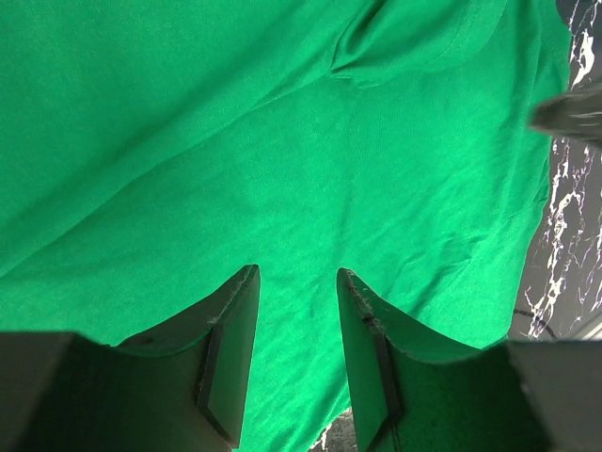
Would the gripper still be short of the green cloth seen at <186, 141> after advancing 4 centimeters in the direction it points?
Yes.
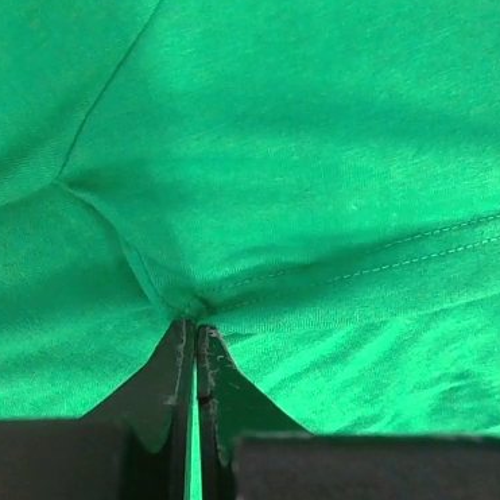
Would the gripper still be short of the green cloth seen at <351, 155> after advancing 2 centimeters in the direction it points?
Yes.
